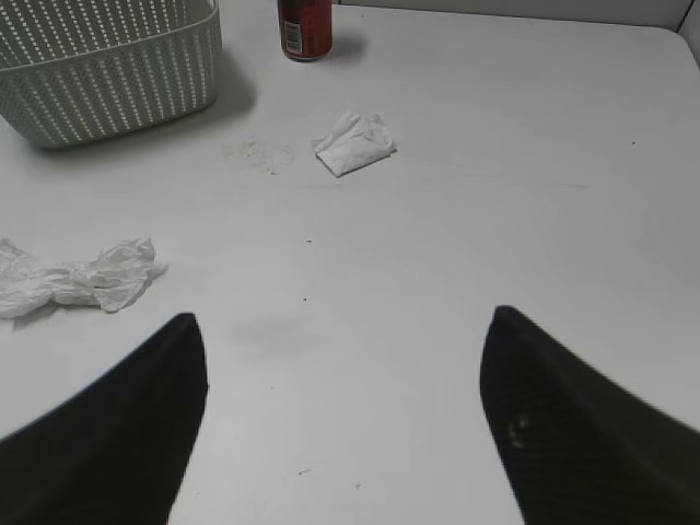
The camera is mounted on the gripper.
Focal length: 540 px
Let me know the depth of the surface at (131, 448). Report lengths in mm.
81 mm
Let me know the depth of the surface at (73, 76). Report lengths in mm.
413 mm
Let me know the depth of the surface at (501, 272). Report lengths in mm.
390 mm
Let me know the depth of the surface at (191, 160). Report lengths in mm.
466 mm
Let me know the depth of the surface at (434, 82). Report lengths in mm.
534 mm
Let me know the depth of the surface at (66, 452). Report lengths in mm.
69 mm
